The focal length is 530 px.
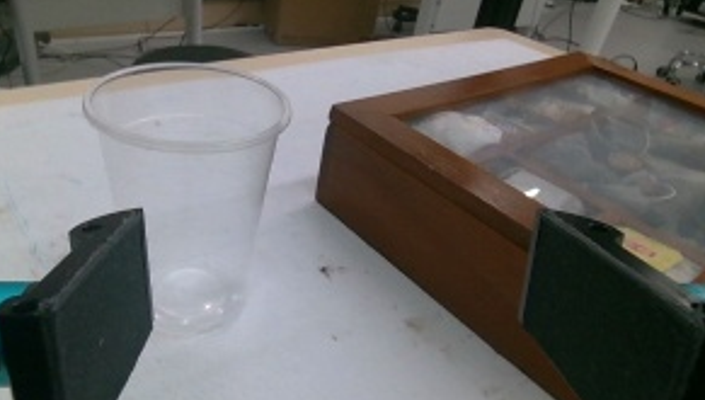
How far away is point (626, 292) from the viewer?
0.266ft

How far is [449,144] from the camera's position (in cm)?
29.1

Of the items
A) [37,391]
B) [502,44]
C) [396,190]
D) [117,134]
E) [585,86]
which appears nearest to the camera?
[37,391]

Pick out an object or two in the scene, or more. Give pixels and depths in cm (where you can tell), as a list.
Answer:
- clear plastic cup (190, 192)
- box (432, 224): 24.9 cm

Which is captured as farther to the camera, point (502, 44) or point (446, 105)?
point (502, 44)

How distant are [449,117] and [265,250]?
129 millimetres

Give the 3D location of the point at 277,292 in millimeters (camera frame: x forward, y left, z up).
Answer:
(244, 36, -44)

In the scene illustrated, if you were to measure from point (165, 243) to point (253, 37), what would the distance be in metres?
2.80

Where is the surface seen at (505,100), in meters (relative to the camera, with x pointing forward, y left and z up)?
(0.356, -0.096, 0.063)

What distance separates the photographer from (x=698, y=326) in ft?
0.23

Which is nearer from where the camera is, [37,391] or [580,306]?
[37,391]

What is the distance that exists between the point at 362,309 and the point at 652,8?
4285 mm

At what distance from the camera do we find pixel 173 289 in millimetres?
191

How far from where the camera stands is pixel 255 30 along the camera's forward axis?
2.90 meters

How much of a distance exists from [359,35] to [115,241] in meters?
3.01

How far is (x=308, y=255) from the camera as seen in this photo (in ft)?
0.89

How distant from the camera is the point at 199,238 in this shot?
179 mm

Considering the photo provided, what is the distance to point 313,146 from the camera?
37.2cm
